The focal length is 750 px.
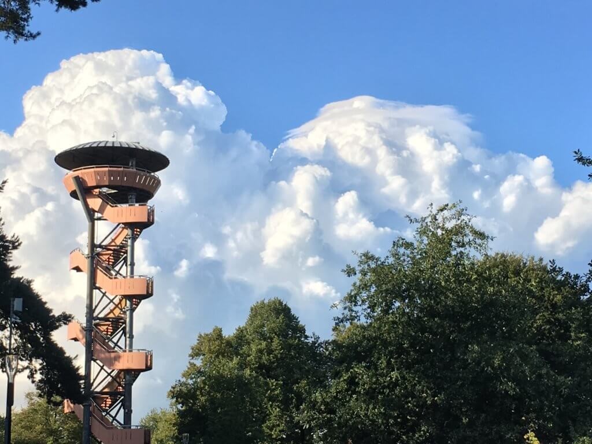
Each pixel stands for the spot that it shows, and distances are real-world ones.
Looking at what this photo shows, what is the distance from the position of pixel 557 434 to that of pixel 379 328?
12890 millimetres

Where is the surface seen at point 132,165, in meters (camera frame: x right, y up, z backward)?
(-12.06, 4.21, -55.50)

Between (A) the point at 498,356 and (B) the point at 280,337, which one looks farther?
(B) the point at 280,337

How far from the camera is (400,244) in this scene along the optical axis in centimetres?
3391

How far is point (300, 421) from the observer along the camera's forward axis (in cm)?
3244

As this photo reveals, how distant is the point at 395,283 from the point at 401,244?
9.02 feet

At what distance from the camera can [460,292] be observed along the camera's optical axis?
31781 millimetres

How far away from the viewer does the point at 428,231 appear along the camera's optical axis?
3459 centimetres

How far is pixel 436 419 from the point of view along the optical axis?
103 feet

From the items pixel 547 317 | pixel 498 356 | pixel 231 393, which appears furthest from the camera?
pixel 231 393

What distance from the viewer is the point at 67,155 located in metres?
55.2

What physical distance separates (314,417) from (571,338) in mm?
16371

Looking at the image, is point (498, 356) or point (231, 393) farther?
point (231, 393)

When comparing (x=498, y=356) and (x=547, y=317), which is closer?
(x=498, y=356)

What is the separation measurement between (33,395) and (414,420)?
1313 inches

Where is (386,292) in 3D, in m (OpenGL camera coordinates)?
(3.86, -3.02, -32.03)

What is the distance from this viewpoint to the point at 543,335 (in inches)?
1626

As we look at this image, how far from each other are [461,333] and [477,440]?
4.35m

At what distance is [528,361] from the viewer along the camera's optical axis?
30.7m

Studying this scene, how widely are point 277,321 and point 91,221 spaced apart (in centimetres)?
1588

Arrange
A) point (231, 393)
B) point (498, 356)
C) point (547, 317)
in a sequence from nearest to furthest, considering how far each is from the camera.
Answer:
point (498, 356) → point (547, 317) → point (231, 393)

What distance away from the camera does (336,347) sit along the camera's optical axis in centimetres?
3384

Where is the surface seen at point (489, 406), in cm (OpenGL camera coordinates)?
(813, -774, -3150)
